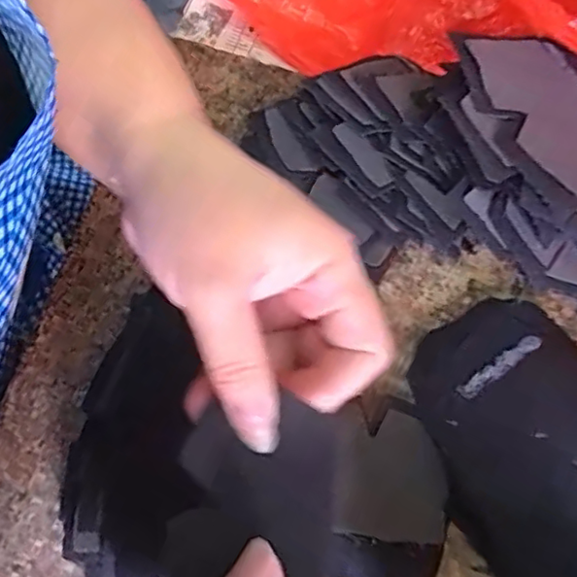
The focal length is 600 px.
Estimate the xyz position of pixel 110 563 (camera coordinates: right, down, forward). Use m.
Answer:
(-0.077, 0.116, 0.263)

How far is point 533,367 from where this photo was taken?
32.5 centimetres

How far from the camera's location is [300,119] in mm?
331

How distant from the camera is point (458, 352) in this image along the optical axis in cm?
33.0

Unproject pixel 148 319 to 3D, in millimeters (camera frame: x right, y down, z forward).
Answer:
(-72, 15, 303)

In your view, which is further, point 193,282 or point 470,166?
point 470,166

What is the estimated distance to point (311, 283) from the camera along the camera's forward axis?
0.697 feet

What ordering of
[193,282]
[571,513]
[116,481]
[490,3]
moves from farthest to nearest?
[490,3]
[571,513]
[116,481]
[193,282]

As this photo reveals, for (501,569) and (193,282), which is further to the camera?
(501,569)

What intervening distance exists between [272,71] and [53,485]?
0.865 ft

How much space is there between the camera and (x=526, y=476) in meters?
0.312

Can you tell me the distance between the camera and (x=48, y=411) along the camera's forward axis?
0.293 m

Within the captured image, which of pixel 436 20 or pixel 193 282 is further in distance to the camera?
pixel 436 20

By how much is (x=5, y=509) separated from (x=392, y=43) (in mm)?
341

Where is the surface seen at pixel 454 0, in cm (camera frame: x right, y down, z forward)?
(9.9, -17.5, 36.1)

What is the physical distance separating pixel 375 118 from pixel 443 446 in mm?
168

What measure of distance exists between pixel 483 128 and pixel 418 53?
0.107 metres

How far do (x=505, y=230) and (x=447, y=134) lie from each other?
0.058m

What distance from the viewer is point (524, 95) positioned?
306 mm

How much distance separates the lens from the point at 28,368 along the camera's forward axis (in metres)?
0.296

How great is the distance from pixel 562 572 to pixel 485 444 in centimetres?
5.9

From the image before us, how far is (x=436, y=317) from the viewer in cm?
34.4

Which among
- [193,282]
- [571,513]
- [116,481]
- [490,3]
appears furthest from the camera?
[490,3]
